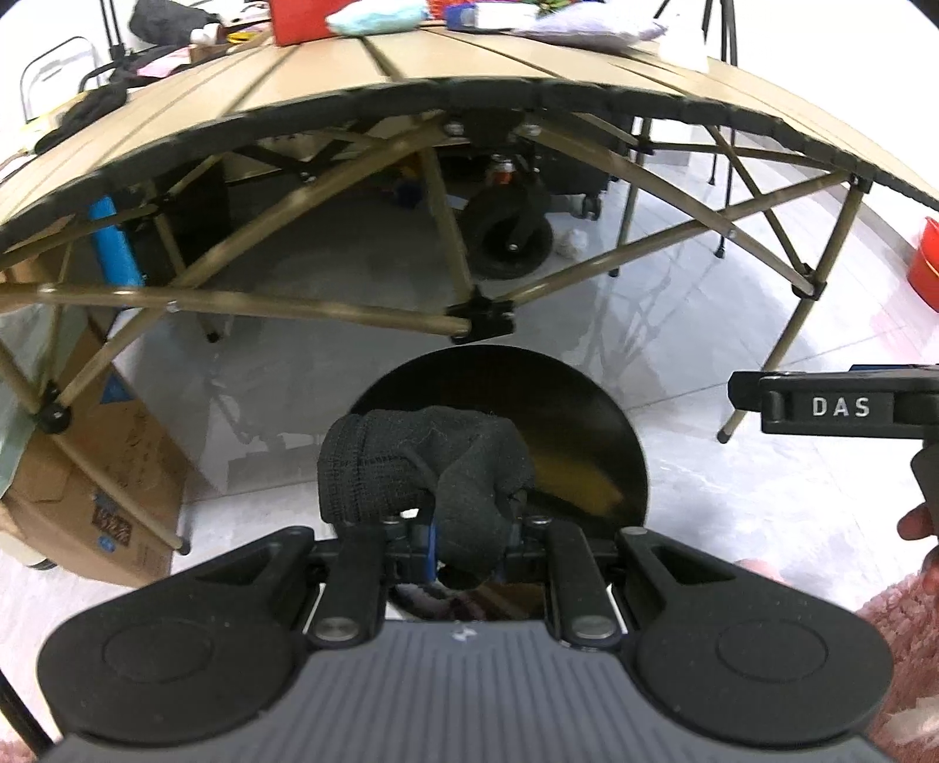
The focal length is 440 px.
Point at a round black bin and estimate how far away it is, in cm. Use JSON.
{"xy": [581, 405], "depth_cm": 33.1}
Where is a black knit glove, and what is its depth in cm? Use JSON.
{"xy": [423, 464], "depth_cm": 14.5}
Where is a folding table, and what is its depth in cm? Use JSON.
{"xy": [329, 77], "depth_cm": 13.3}
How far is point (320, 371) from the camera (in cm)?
68.9
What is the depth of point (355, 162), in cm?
20.6
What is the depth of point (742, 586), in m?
0.061
